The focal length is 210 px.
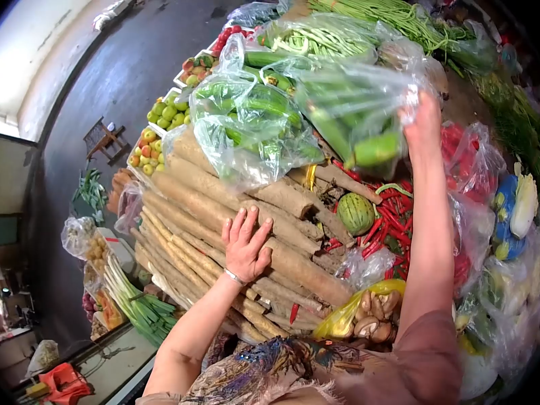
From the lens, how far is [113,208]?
102.6 centimetres

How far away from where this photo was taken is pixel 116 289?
0.960m

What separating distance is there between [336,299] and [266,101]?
1.458 feet

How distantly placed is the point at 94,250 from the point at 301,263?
164.5cm

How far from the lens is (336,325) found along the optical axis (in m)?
0.381

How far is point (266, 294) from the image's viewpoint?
44.5 cm

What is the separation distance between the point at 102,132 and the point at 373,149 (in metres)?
1.742

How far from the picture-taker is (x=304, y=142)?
448 millimetres

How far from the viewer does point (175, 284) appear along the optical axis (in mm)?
504

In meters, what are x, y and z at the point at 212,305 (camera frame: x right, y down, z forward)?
(-0.109, 0.196, 0.348)

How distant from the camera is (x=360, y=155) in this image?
0.350 m

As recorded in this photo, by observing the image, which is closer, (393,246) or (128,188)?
(393,246)

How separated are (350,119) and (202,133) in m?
0.277

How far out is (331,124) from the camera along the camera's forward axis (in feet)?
1.258

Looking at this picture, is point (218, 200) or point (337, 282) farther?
point (218, 200)

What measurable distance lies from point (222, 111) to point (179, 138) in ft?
0.462

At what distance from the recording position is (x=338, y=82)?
1.258ft

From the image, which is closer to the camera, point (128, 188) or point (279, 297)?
point (279, 297)

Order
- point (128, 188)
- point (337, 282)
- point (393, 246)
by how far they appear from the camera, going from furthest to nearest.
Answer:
1. point (128, 188)
2. point (393, 246)
3. point (337, 282)

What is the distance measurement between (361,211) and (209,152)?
321 mm

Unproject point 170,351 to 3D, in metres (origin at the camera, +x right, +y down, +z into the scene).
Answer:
(-0.164, 0.247, 0.248)

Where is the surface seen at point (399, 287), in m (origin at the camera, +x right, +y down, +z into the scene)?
(0.290, 0.188, 0.371)

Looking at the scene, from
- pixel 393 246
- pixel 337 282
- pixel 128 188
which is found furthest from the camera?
pixel 128 188
